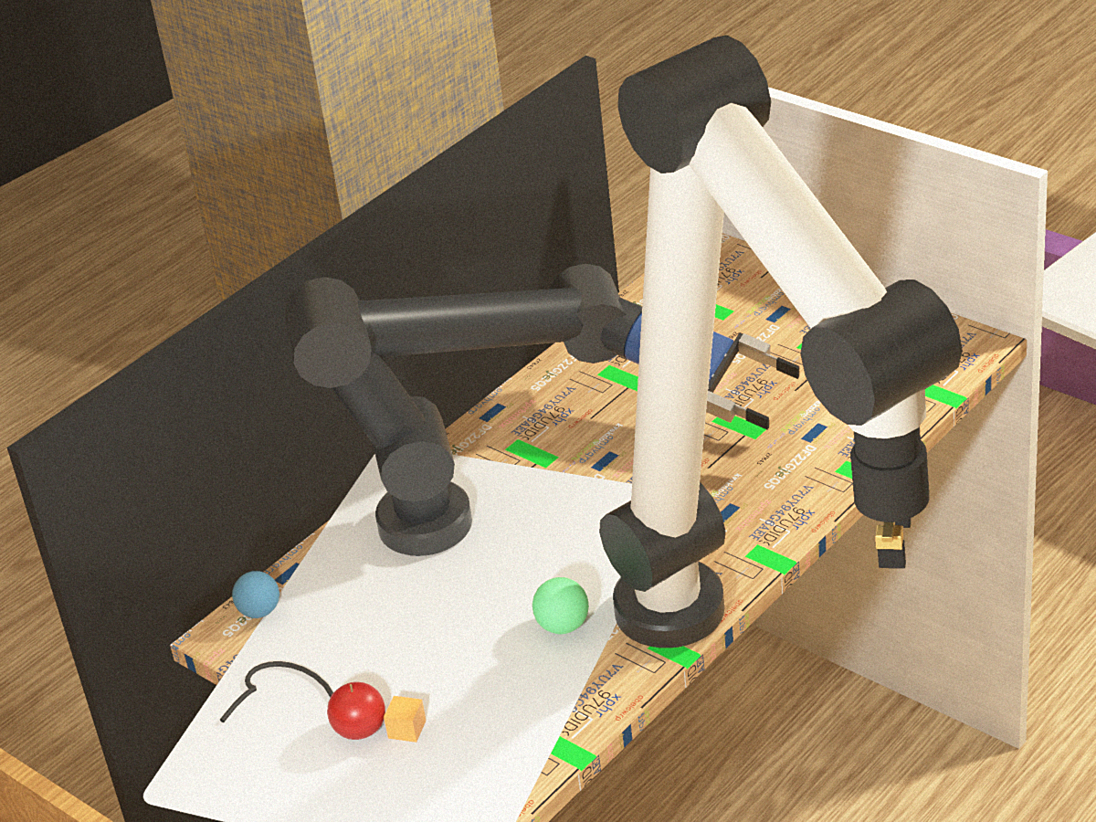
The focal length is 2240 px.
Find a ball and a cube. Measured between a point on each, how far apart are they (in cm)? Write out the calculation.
Ball: at (560, 605), depth: about 260.2 cm
Cube: at (405, 719), depth: about 251.0 cm
Gap across the image: about 21.1 cm
Depth gap = 260.2 - 251.0 = 9.2 cm
Distance = sqrt(gap across the image^2 + depth gap^2) = sqrt(21.1^2 + 9.2^2) = 23.0 cm
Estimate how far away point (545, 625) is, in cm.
261.6
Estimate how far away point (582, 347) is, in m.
2.88
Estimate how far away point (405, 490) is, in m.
2.73
